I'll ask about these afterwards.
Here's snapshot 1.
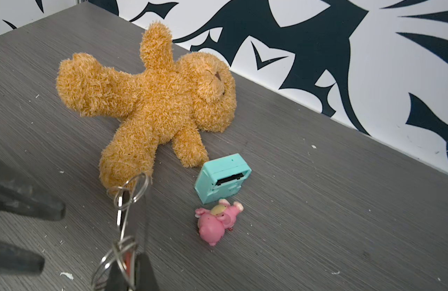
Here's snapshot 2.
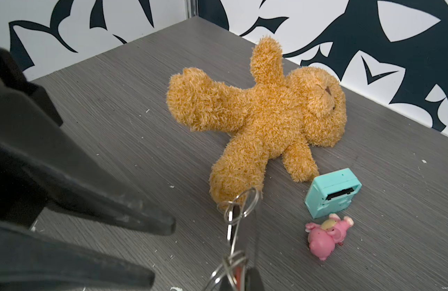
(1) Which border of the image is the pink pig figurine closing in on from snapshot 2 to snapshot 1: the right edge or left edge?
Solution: left edge
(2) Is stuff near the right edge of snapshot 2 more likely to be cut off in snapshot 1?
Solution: no
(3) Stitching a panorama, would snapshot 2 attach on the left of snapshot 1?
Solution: yes
